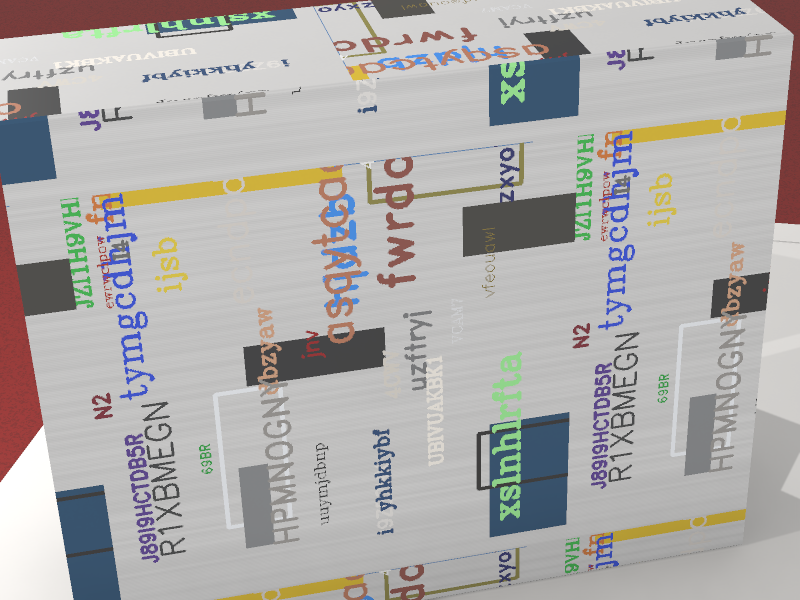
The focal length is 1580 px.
Camera-to-pixel column 518, row 525 range? (in mm) Digits only.
459

Please report the distance between the lens and pixel column 274, row 215. (in mm) Digits only.
393

Give me the range from the camera to pixel column 83, row 399. (in mm) Digits only.
406

Please determine how far apart pixel column 274, row 215 and pixel column 437, row 433 are. (in mm) Digits only.
84

What is the direct line distance between pixel column 534, row 546 and pixel column 83, row 399? (in mm) Digits only.
143

What's the distance between pixel column 621, row 2 and pixel column 404, row 387? (in mm) Digits only.
119

